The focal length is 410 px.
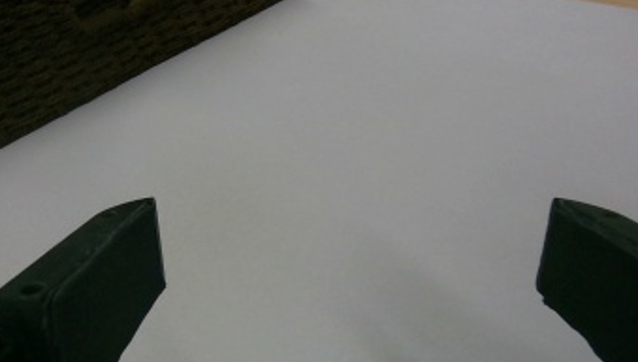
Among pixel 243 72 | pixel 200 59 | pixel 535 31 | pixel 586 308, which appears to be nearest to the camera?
pixel 586 308

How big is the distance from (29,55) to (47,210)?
152mm

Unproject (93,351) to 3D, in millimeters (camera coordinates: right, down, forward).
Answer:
(-36, 27, 65)

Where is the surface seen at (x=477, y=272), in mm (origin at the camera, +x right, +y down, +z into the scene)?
(75, 43, 194)

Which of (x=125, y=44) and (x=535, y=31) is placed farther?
(x=125, y=44)

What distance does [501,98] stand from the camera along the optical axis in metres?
0.278

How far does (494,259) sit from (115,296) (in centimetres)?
17.4

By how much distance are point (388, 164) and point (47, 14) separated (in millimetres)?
318

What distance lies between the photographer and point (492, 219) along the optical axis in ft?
0.697

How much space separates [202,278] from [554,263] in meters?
0.180

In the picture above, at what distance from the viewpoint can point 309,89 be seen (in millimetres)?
334

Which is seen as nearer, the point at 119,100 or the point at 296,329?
the point at 296,329

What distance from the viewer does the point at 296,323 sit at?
0.193 meters

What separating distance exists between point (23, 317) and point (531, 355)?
0.174 metres

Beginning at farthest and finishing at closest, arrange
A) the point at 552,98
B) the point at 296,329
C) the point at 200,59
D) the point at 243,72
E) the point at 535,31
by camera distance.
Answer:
the point at 200,59, the point at 243,72, the point at 535,31, the point at 552,98, the point at 296,329

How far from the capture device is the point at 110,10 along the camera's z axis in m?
0.371

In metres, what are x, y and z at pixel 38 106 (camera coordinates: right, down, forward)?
(-0.258, -0.069, 0.370)

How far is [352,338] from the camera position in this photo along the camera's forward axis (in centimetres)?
18.3

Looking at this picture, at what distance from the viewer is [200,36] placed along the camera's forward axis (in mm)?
435

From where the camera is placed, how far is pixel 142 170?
0.994ft

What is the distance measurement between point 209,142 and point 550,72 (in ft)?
0.821

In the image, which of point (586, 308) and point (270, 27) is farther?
point (270, 27)

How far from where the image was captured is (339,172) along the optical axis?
260 millimetres
